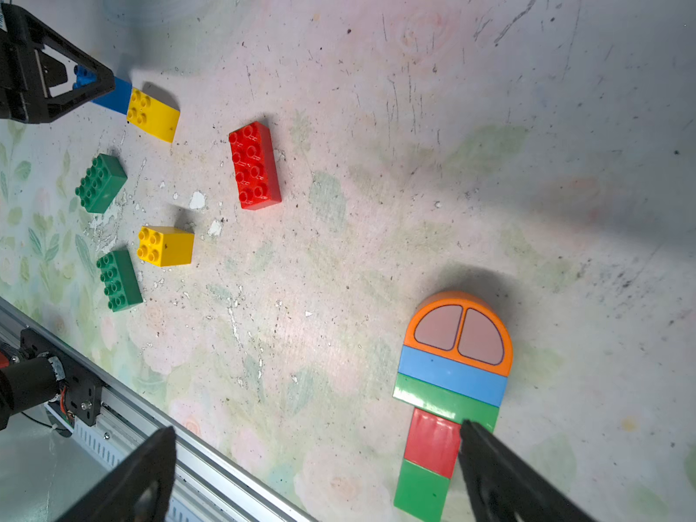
Q1. Would moving the gripper 50 millimetres in its pointing direction leave it still before the green brick at column 444, row 403?
A1. Yes

Q2. how far sideways is the green brick at column 444, row 403 from the tool tip
Spell it out.
A2. Right by eighty-eight millimetres

